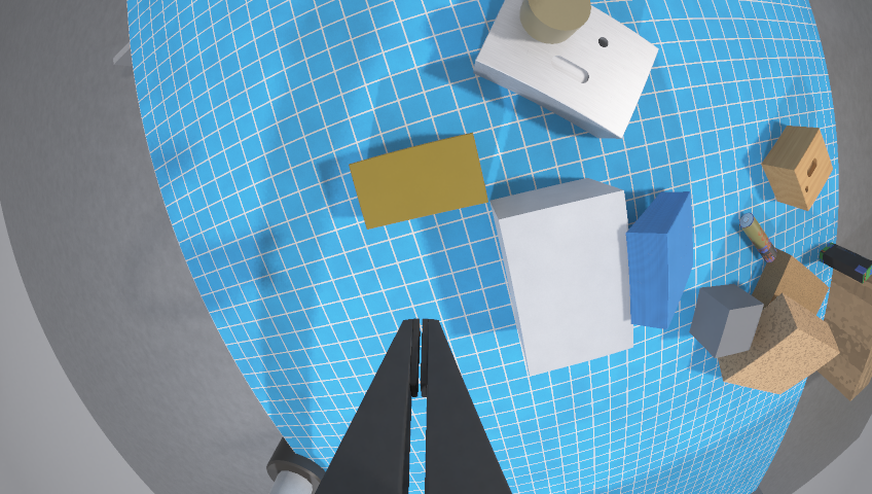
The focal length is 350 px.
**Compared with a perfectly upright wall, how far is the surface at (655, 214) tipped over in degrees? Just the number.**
0

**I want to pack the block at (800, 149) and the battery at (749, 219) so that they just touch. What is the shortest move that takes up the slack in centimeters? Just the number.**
4.2

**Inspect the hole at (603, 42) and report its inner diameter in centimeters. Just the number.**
0.8

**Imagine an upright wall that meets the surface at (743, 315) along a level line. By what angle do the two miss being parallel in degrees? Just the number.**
90

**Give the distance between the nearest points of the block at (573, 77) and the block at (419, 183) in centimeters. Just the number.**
4.4

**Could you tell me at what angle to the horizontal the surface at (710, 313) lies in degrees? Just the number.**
90

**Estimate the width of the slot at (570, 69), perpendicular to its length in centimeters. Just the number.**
1.0

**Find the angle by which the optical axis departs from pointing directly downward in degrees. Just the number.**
18

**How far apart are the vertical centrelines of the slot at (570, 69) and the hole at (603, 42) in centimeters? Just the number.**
3.3

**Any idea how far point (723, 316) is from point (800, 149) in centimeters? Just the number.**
17.9

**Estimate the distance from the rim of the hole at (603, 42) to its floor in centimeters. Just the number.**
1.2

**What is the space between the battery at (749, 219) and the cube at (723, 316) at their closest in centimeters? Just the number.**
4.3

